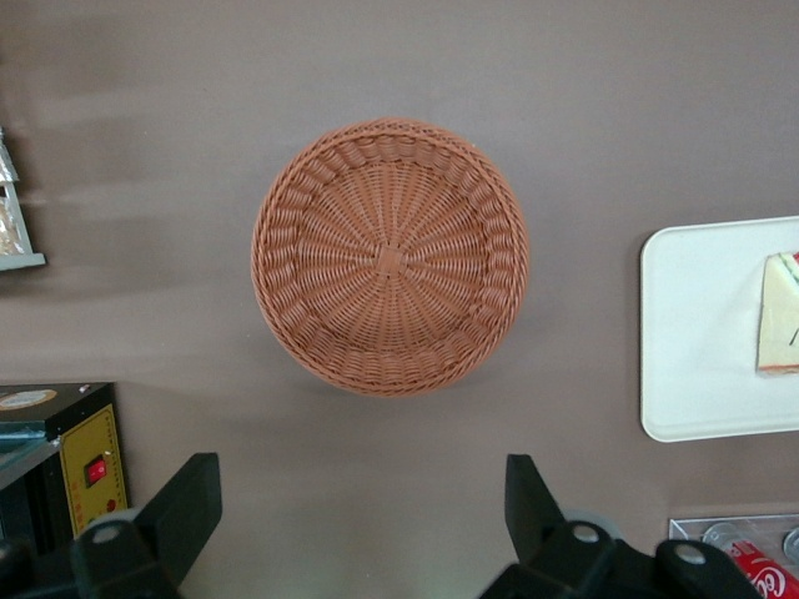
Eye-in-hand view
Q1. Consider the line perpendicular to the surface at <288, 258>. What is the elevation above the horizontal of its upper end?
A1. 40°

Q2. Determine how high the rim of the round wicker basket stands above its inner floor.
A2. 4.7 centimeters

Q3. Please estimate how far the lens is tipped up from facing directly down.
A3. 9°

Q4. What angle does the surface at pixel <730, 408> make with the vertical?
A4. 90°

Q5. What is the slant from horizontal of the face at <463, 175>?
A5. 60°

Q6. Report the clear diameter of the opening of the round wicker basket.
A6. 27.4 centimeters

